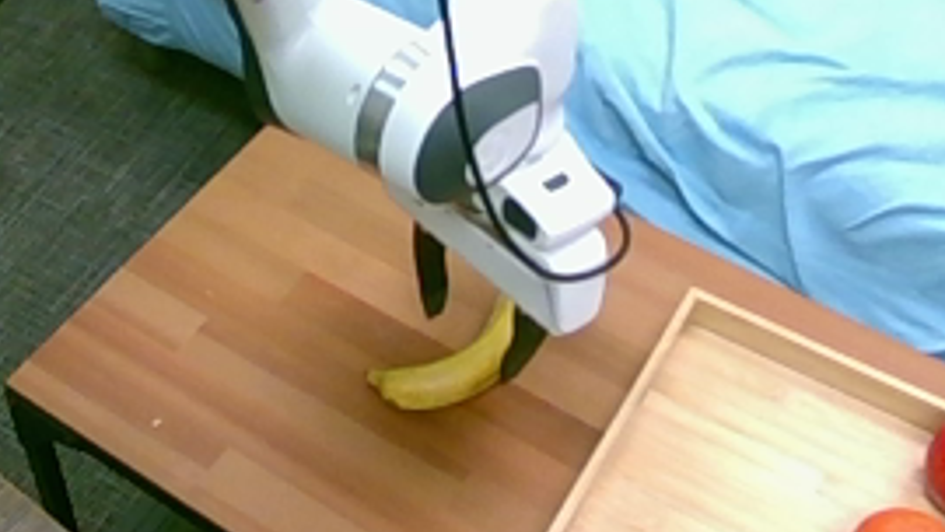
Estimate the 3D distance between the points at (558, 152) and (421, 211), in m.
0.143
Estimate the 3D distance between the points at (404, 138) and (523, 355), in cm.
28.2
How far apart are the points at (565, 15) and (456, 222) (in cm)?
20.6
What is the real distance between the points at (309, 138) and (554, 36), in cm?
16.7
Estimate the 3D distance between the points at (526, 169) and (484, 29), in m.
0.128
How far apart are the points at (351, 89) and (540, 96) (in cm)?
11.6
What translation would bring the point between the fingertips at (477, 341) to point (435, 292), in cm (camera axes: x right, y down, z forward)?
-3.3, -3.8, 0.3
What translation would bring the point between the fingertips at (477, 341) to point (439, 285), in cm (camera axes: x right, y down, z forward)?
-3.0, -4.4, 0.0
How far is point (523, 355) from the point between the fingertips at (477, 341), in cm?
6.2
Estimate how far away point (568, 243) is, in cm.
94.3
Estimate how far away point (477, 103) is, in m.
0.831
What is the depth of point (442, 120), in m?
0.828
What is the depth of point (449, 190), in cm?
85.0
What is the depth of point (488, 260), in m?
1.014
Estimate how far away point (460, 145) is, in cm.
83.1
